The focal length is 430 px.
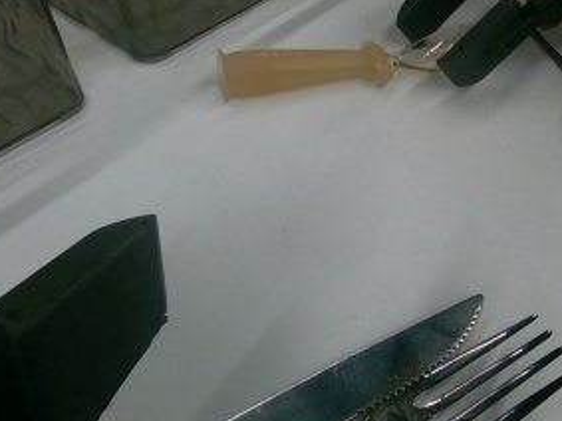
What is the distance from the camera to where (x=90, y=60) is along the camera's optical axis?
8.05 inches

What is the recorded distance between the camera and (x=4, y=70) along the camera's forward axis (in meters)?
0.154

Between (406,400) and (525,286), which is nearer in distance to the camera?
(406,400)

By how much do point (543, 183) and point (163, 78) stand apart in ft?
0.565

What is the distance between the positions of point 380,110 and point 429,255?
0.076 metres

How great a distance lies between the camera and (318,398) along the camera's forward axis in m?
0.119

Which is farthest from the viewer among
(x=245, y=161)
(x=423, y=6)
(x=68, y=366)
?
(x=423, y=6)

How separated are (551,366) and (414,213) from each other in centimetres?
6.7

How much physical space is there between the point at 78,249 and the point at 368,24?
0.206m

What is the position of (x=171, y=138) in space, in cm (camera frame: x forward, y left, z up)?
(17.8, 4.3, 2.9)

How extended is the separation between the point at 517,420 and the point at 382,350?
0.042m

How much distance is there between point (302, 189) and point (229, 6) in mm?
115

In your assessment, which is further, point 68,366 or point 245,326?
point 245,326

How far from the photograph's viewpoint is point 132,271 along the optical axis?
8.2cm

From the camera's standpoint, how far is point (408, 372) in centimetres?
12.3

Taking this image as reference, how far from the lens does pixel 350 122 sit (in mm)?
187

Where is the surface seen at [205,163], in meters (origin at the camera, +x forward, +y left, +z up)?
(0.171, 0.028, 0.018)

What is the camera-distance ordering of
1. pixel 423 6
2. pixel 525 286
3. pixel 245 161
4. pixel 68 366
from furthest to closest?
pixel 423 6, pixel 245 161, pixel 525 286, pixel 68 366

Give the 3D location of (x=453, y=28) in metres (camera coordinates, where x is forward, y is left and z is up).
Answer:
(0.232, -0.098, 0.103)

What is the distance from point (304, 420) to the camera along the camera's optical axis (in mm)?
115

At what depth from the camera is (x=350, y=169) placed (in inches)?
6.74

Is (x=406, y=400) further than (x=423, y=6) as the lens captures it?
No

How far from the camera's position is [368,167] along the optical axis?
0.172 meters
